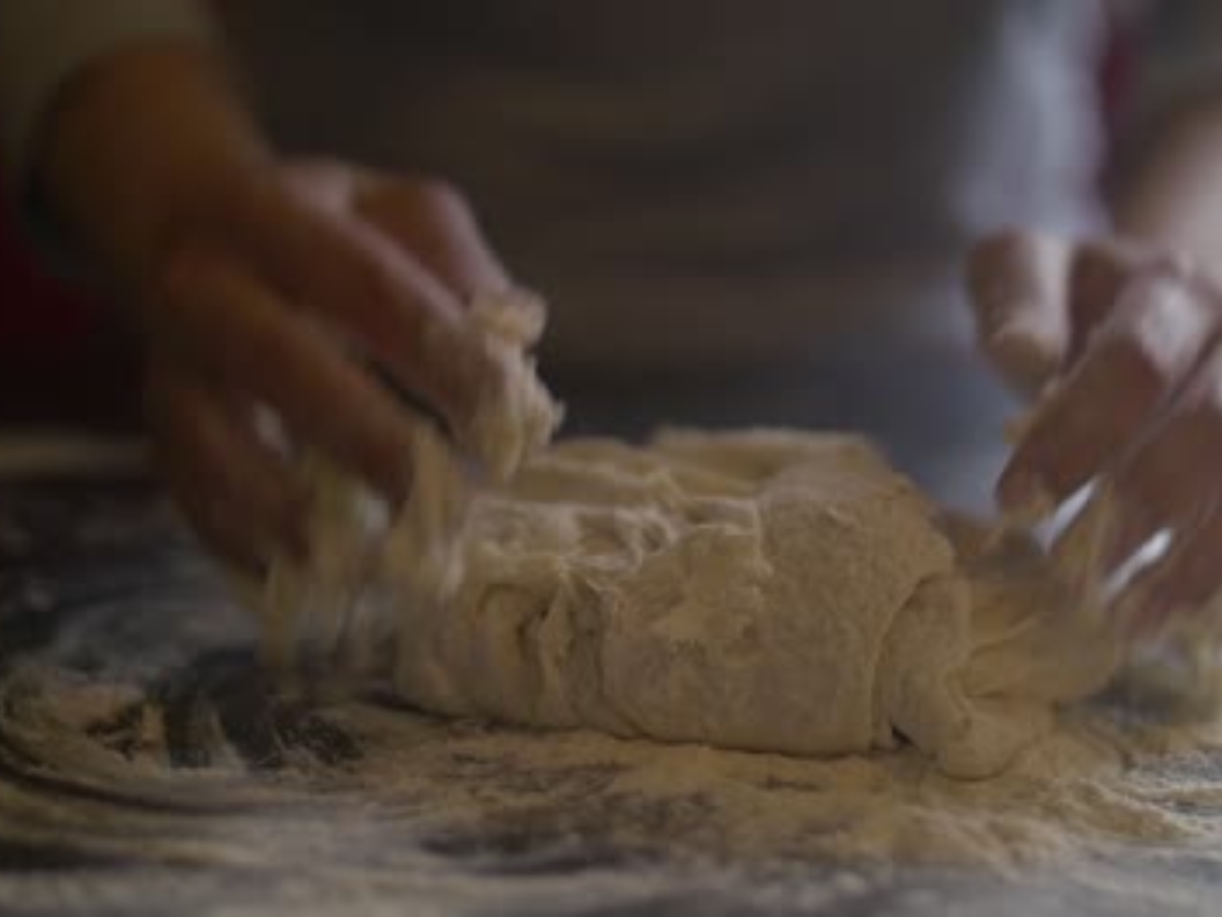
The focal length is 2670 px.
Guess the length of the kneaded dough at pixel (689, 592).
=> about 9.8 in
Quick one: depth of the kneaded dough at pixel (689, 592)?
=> about 31.9 in
